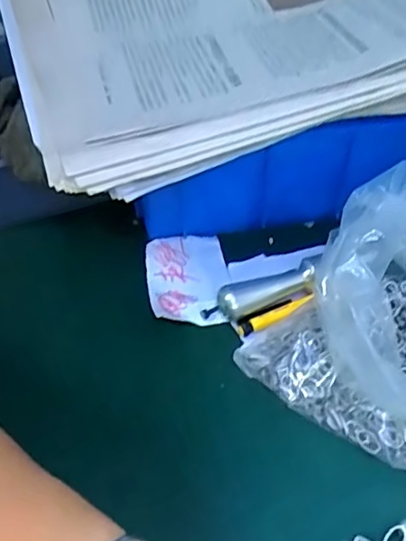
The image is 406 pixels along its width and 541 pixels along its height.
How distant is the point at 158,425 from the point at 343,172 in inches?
7.87

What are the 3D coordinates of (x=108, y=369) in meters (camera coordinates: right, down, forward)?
(-0.056, 0.060, 0.346)

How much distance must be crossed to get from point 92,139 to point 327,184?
0.157m

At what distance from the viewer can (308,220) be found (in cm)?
40.6

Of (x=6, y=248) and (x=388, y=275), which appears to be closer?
(x=388, y=275)

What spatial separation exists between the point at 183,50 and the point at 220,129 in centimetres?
8.1

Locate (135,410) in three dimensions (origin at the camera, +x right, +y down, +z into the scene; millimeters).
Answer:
(-39, 83, 332)

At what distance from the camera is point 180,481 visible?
0.308 metres

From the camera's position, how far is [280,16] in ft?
1.263

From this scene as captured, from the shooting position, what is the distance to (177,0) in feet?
1.274

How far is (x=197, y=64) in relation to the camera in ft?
1.162

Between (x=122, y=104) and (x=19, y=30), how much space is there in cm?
6.9

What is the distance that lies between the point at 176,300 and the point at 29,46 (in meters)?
0.163

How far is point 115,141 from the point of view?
30.4cm

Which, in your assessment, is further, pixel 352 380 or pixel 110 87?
pixel 110 87

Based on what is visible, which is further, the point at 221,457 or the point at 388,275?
the point at 388,275

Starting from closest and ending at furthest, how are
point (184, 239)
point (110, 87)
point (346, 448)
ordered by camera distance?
point (346, 448)
point (110, 87)
point (184, 239)

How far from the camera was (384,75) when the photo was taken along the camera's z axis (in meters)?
0.315

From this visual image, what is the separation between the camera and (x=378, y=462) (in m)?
0.286

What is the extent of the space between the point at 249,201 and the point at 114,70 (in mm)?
112

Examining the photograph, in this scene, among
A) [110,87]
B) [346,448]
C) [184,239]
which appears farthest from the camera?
[184,239]

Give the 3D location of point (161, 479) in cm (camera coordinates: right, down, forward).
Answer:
(-2.4, 11.8, 31.1)

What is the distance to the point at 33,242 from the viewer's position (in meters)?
0.413
